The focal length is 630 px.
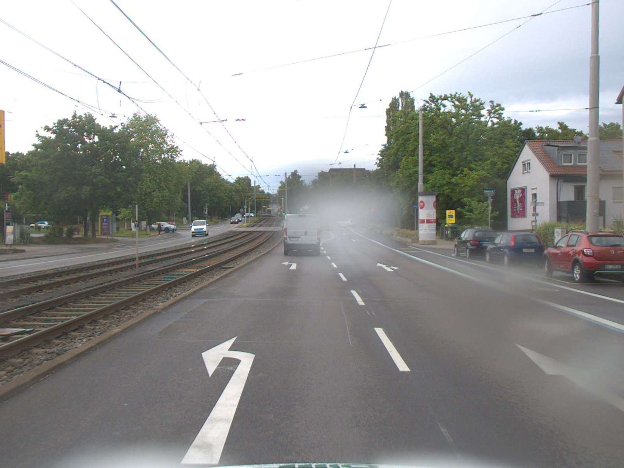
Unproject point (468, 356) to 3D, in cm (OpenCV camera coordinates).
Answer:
(196, 146, 795)

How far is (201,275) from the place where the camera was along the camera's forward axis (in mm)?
20988

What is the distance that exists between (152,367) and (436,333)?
178 inches

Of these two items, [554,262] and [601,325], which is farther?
[554,262]

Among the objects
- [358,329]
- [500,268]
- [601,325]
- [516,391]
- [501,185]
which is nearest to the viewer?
[516,391]

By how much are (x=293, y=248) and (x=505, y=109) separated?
38.4 meters

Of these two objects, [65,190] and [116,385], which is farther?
[65,190]

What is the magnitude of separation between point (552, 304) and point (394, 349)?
22.2 feet

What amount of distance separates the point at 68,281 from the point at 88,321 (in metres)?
8.46

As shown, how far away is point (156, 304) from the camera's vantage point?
12121 mm

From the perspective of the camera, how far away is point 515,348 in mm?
8636

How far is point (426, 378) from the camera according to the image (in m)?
6.82

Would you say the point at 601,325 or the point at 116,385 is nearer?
the point at 116,385

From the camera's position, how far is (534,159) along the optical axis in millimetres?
55962

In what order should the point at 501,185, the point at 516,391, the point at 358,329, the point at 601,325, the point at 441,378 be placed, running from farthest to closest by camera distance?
the point at 501,185, the point at 601,325, the point at 358,329, the point at 441,378, the point at 516,391

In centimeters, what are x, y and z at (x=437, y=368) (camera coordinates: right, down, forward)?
(142, 146, 721)

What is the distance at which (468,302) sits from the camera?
1393 cm

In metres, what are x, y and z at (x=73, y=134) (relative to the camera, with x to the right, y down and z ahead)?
(-23.19, -9.22, 60.50)

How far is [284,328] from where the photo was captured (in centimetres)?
1007

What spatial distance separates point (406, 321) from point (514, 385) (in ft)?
14.8

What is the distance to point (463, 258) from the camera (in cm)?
3323

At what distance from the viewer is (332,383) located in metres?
6.57

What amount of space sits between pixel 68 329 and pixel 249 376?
409cm
